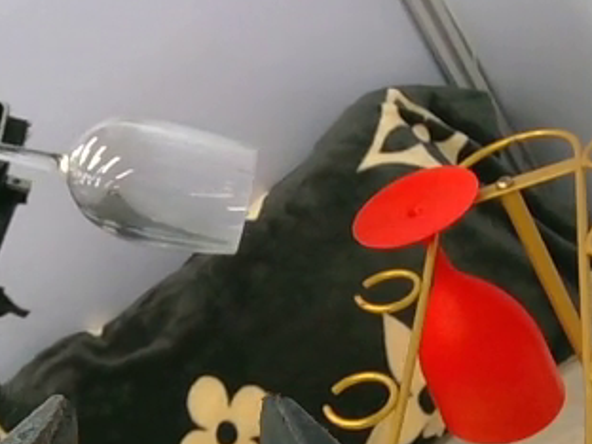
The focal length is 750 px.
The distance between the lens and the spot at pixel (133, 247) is 33.0 inches.
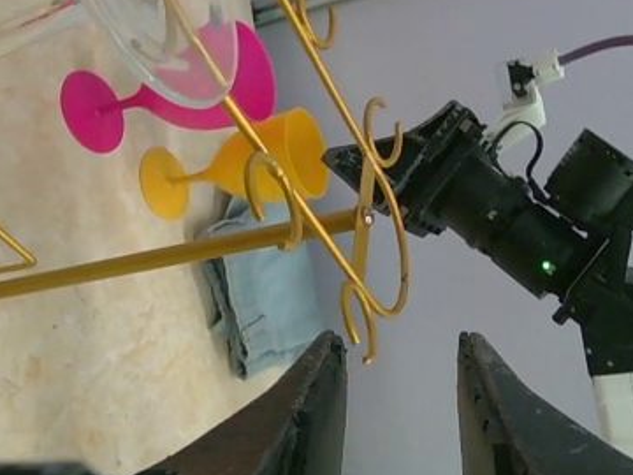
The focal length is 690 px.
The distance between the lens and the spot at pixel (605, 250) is 17.7 inches.
